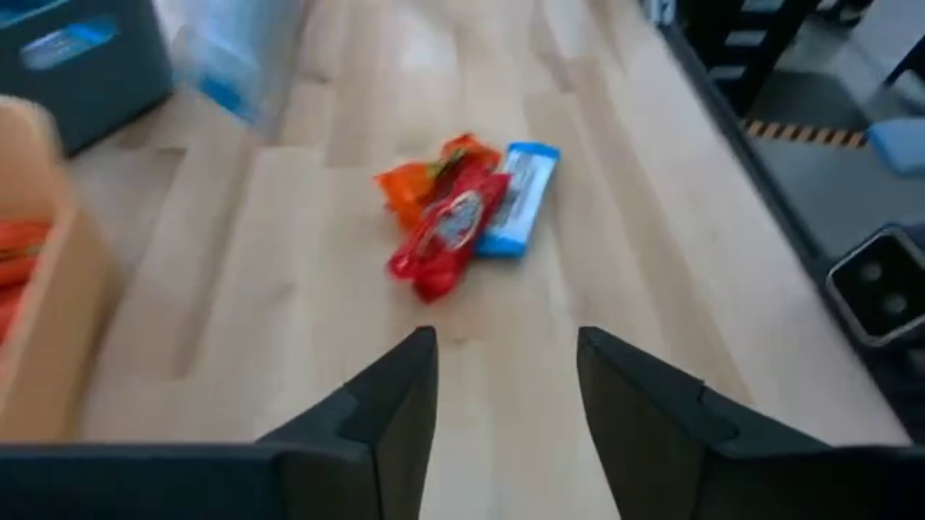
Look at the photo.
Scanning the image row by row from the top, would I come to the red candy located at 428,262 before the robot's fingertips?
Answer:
Yes.
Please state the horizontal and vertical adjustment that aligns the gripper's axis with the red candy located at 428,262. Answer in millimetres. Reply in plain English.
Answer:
Aligning the claw with the red candy located at 428,262 in the gripper's own frame takes 30 millimetres left and 24 millimetres down.
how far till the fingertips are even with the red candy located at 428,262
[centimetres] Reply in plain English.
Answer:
The axial distance from the jaws to the red candy located at 428,262 is 12.5 centimetres.
